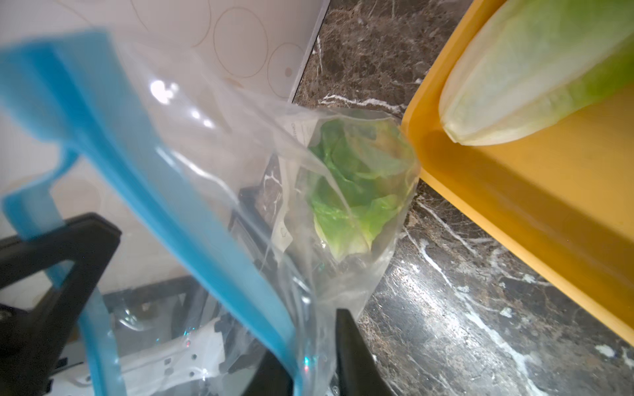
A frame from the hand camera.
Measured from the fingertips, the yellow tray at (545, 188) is 248 mm away.
